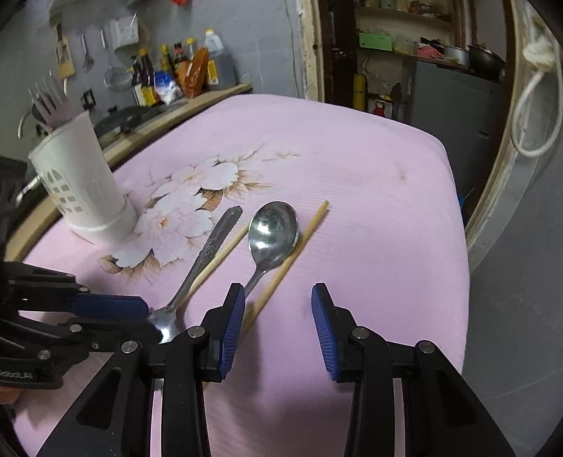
Which one is closer to the lens, the spot at pixel (287, 225) or the spot at pixel (429, 69), in this image?
The spot at pixel (287, 225)
Give the depth of the spot at pixel (217, 113) relative to the camera. A rough figure will do.
40 cm
At what distance from the camera does the spot at pixel (152, 280) appear? A rough figure will do.
15 cm
